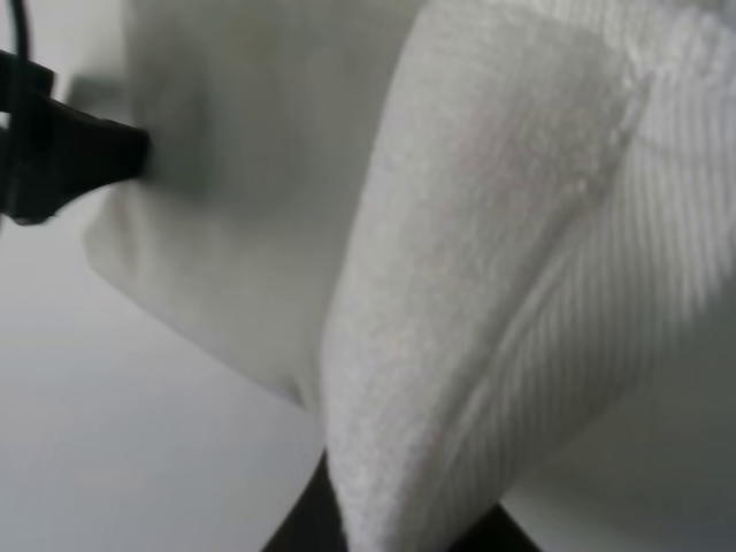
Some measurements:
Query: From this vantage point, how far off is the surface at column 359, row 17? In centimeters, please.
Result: about 27.5 centimeters
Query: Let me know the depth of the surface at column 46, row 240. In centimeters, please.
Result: about 38.8 centimeters
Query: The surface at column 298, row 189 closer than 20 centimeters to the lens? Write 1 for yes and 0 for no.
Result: 0
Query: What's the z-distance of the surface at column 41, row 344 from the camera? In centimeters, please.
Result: about 40.0 centimeters
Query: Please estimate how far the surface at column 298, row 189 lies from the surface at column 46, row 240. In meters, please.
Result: about 0.175 meters
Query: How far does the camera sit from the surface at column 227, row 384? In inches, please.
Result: about 12.9 inches
